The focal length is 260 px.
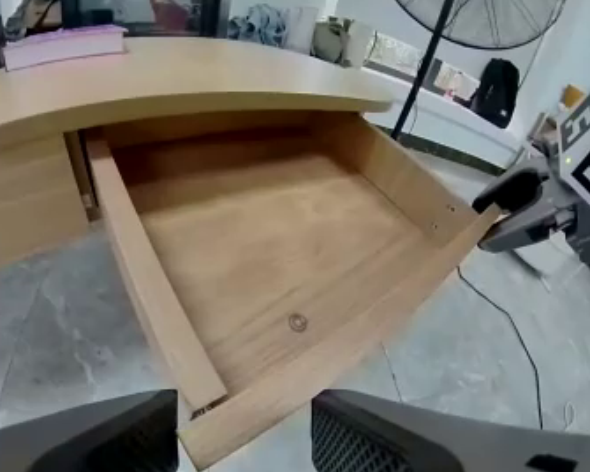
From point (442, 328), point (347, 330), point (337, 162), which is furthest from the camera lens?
point (442, 328)

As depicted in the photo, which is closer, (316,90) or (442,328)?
(316,90)

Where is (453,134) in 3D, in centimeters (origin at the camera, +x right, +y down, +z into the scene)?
(116.9, -74.5, 181.4)

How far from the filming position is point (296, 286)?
0.749ft

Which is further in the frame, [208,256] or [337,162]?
[337,162]

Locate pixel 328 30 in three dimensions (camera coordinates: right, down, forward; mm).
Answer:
(205, -1070, 1233)

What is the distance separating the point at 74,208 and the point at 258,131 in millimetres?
262

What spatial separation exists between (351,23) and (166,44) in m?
1.297

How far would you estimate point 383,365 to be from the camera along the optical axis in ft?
1.829

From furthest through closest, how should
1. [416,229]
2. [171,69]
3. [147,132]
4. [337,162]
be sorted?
[337,162]
[416,229]
[147,132]
[171,69]

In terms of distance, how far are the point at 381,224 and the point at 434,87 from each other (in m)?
2.076

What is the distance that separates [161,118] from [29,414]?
541 millimetres

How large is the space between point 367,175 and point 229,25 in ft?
4.420

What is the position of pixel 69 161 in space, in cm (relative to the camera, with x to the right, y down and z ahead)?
(-17.2, -6.3, 16.1)

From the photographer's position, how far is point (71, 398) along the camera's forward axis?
0.315 metres

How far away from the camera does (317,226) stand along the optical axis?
0.285 metres

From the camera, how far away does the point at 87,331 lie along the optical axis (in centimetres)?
41.0

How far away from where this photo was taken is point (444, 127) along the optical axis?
1766 mm

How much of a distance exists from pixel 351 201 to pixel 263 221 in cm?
12.8

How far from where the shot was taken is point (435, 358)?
0.611 m

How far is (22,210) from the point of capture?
0.493 feet

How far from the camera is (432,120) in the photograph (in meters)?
1.711

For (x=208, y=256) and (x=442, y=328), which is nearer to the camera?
(x=208, y=256)
